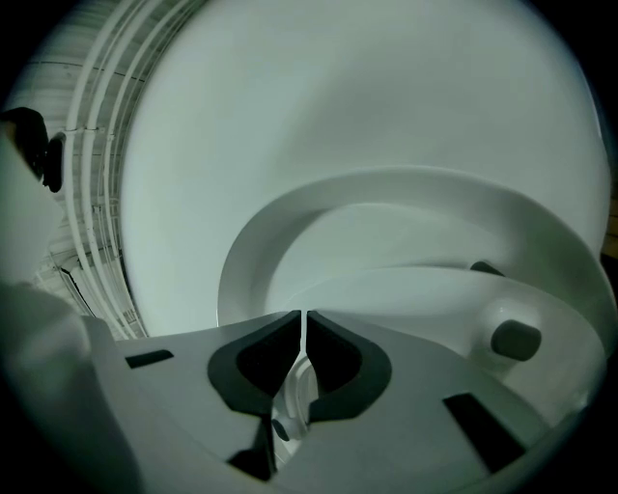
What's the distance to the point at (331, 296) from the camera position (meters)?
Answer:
0.139 m.
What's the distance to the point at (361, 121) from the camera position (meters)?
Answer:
0.109 m.
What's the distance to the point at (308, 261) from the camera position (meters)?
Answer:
0.143 m.
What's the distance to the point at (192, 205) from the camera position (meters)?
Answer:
0.221 m.
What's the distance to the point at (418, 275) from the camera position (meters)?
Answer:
0.094 m.
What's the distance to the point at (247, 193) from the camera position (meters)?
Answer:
0.171 m.
